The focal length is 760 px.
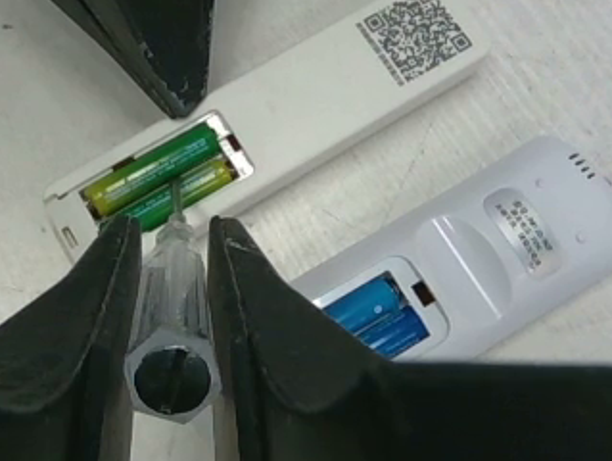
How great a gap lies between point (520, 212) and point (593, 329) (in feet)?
0.153

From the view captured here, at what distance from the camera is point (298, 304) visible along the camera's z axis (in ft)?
0.337

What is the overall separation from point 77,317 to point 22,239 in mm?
160

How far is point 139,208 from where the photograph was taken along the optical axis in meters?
0.224

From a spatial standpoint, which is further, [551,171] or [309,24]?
[309,24]

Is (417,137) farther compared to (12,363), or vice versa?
(417,137)

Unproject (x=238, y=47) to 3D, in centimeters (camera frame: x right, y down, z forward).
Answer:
(-2.3, -6.4, 25.9)

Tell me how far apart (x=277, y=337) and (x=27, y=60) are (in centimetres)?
19.9

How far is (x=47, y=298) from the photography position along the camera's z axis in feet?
0.326

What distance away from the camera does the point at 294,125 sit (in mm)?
234

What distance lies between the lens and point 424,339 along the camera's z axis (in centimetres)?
22.5

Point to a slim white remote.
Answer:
(336,98)

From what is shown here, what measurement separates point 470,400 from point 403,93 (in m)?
0.211

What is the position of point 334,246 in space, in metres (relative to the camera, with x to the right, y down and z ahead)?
(0.009, 0.005, 0.248)

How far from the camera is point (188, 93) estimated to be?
225 mm

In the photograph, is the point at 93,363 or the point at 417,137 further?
the point at 417,137

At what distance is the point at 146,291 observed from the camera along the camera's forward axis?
0.405ft

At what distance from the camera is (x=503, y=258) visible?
0.230 m

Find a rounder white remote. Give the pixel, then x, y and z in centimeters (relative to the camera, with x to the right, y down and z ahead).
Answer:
(538, 242), at (6.6, 0.3, 23.1)
